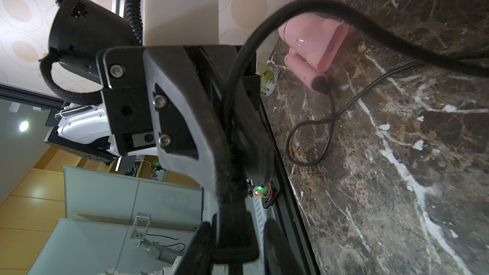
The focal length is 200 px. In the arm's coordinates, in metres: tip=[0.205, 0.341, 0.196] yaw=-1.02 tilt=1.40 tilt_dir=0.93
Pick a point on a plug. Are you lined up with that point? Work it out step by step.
Plug: at (233, 244)
Going straight down, the gripper lands at: (464, 258)
Error right in the picture ≈ 0.014 m, ignoring height (the point only appears left of the landing spot because of the viewpoint)
Error up in the picture ≈ -0.008 m, ignoring height (the point only appears above the landing spot because of the viewpoint)
Picture right, in the arm's axes = (cos(yaw), sin(yaw)) = (cos(-1.02), sin(-1.02)) = (0.523, -0.852)
Picture up, in the arm's axes = (-sin(yaw), cos(yaw)) = (0.852, 0.523)
Move = error right × picture right + error up × picture up = 0.014 × (0.523, -0.852) + (-0.008) × (0.852, 0.523) = (0.001, -0.016) m
New position = tip + move = (0.205, 0.341) + (0.001, -0.016) = (0.206, 0.325) m
Distance to move = √(0.001² + (-0.016)²) = 0.016 m
Lined up (within 0.02 m)? 0.016 < 0.02, so yes
